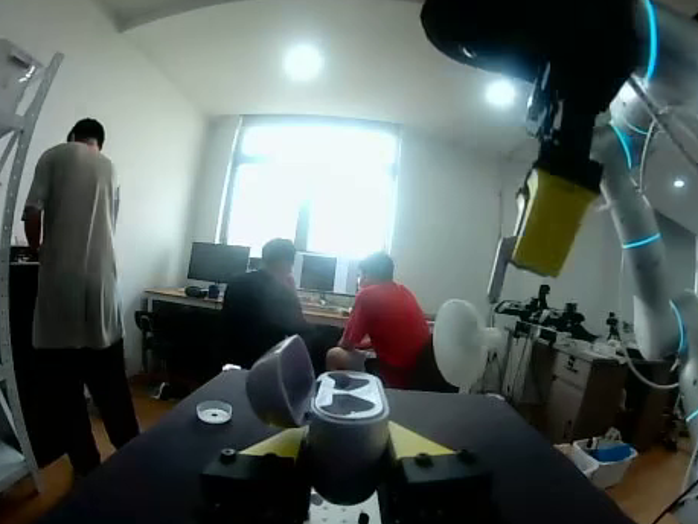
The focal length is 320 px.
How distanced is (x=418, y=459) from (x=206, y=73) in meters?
2.922

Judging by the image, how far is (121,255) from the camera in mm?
1898

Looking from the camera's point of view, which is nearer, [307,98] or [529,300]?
[529,300]

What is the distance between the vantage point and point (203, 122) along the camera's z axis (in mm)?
2815

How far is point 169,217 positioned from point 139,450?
2.650 metres

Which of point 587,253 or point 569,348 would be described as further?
point 587,253

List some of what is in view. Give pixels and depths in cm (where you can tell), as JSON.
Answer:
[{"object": "lid", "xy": [282, 380]}, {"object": "earbud case", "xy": [346, 421], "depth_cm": 8.4}]

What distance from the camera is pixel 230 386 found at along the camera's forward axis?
1.964 feet

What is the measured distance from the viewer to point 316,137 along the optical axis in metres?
2.981

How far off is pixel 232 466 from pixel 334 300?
266.1 centimetres

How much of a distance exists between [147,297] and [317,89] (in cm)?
223.4

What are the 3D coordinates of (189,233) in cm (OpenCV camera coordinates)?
(-154.8, -31.3, 286.7)

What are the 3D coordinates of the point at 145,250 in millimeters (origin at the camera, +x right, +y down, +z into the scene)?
(-1618, -141, 2200)

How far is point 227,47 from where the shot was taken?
1.861m

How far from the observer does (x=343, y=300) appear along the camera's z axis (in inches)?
106.73

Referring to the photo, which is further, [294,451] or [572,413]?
[572,413]

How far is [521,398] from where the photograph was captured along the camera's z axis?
6.484ft

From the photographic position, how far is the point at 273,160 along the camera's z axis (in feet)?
9.801
